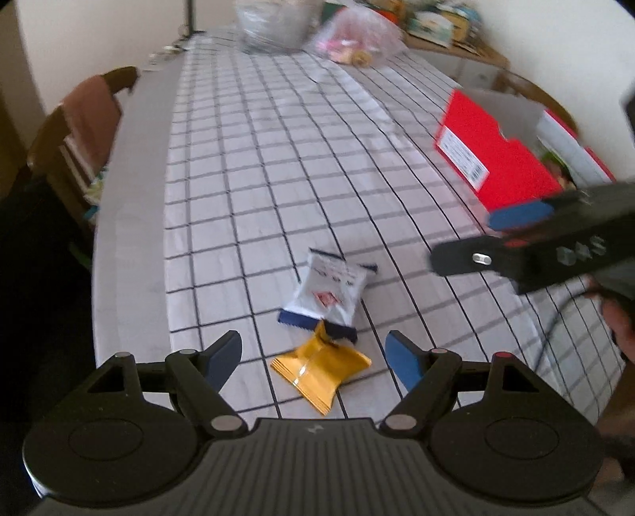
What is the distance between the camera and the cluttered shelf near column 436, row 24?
The depth is 74.1 centimeters.
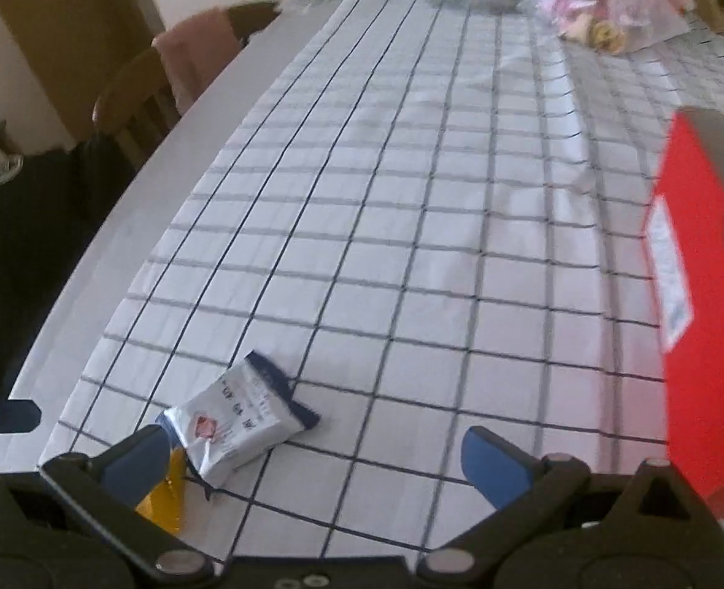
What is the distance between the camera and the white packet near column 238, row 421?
The depth is 23.4 centimeters.
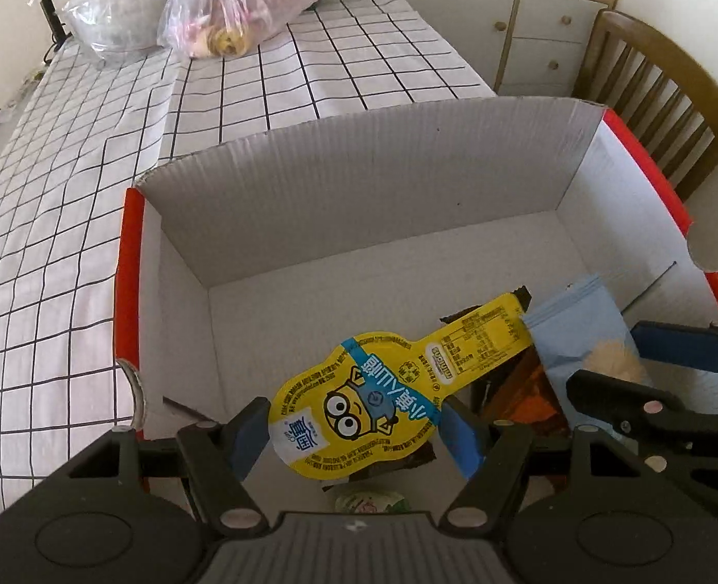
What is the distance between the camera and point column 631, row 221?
The depth is 19.0 centimeters.
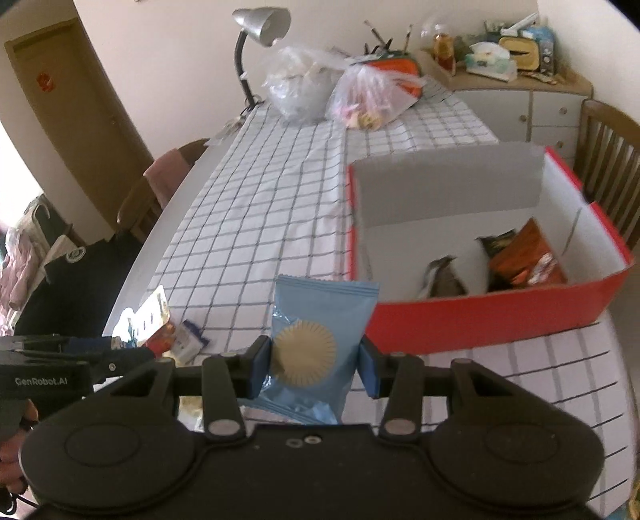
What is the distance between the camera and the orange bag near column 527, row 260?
The depth is 24.4 centimeters.
